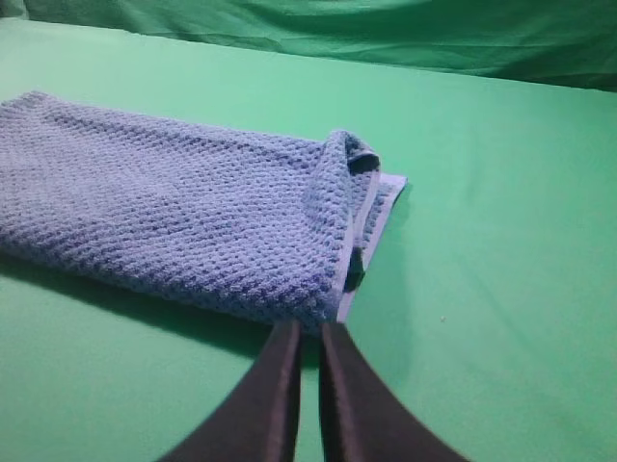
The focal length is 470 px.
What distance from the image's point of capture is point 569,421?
23.9cm

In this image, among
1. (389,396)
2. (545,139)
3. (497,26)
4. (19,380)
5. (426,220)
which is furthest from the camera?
(497,26)

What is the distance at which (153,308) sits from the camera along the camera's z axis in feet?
0.978

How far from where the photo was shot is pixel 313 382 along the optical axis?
0.257 m

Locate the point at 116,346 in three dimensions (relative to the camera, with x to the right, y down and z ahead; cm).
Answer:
(-11.1, 7.3, 27.5)

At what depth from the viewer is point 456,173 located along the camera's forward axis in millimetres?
431

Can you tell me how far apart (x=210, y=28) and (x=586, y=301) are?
26.36 inches

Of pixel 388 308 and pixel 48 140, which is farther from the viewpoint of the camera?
pixel 48 140

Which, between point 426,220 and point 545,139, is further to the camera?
point 545,139

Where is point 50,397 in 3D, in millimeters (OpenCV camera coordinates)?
(-132, 92, 246)

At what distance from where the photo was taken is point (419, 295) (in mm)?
308

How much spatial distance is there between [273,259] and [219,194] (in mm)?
85

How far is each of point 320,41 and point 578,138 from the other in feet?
1.268

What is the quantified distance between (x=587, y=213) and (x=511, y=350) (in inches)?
6.80

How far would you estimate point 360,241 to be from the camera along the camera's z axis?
0.305 meters

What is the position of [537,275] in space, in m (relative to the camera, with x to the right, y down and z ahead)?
(0.155, 0.039, 0.323)

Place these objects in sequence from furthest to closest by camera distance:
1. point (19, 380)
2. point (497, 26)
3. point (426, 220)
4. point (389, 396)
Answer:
point (497, 26) → point (426, 220) → point (19, 380) → point (389, 396)

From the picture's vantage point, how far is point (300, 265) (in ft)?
0.914

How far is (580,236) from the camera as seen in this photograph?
0.358 metres

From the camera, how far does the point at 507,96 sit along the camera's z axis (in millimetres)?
574

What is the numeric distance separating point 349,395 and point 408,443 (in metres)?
0.016

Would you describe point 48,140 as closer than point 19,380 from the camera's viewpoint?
No

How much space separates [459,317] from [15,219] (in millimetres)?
299
